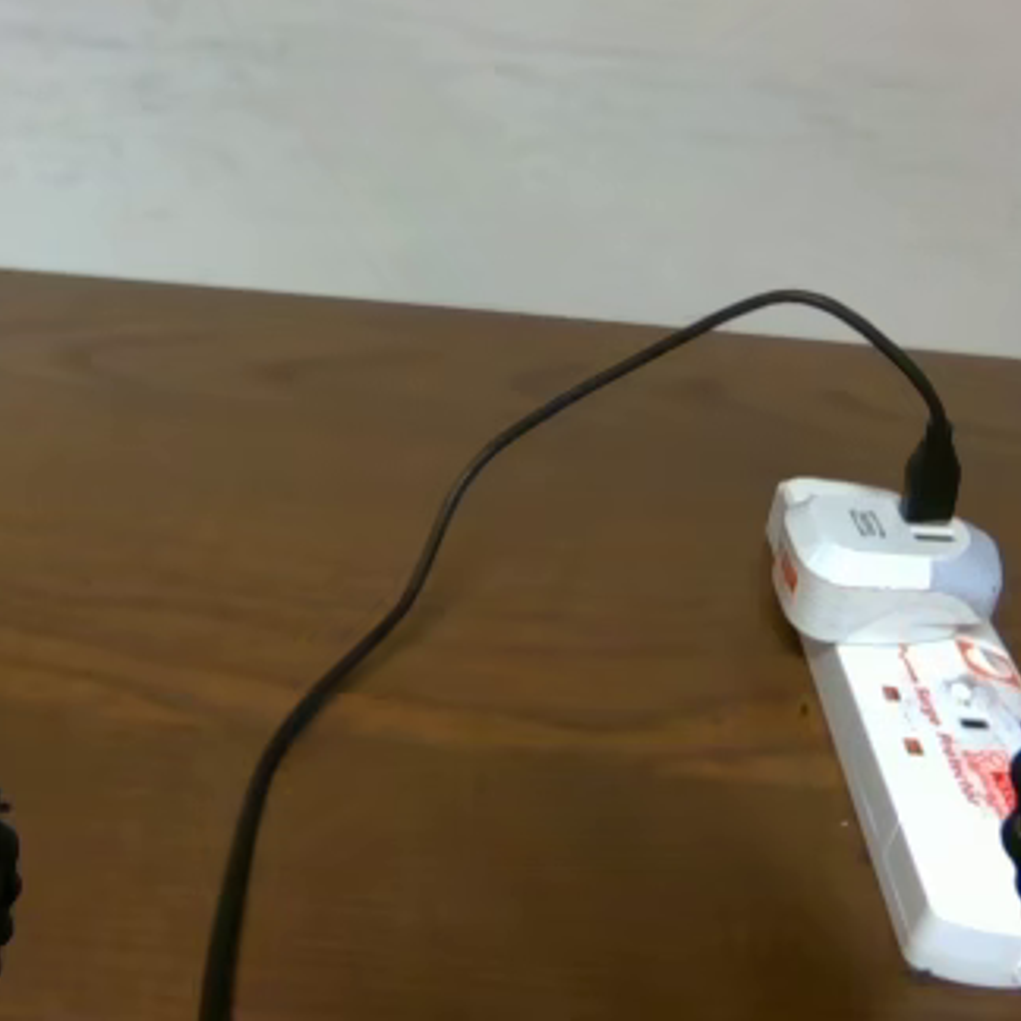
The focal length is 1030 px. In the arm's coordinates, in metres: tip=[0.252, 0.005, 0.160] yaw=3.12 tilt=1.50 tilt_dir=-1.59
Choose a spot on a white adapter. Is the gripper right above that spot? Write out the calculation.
White adapter: at (883, 581)
Where the gripper would land: below the picture
Offset right in the picture ~ 0.132 m
Offset up in the picture ~ 0.201 m
Picture right, in the arm's axes = (cos(yaw), sin(yaw)) = (cos(3.12), sin(3.12)) = (-1.000, 0.022)
Picture up, in the arm's axes = (-sin(yaw), cos(yaw)) = (-0.022, -1.000)
Move = offset right * picture right + offset up * picture up = 0.132 * (-1.000, 0.022) + 0.201 * (-0.022, -1.000) = (-0.136, -0.198) m
Goal = tip + move = (0.252, 0.005) + (-0.136, -0.198) = (0.116, -0.193) m
Distance to move = sqrt((-0.136)**2 + (-0.198)**2) = 0.240 m
Lined up (within 0.02 m)? 0.240 >= 0.02, so no
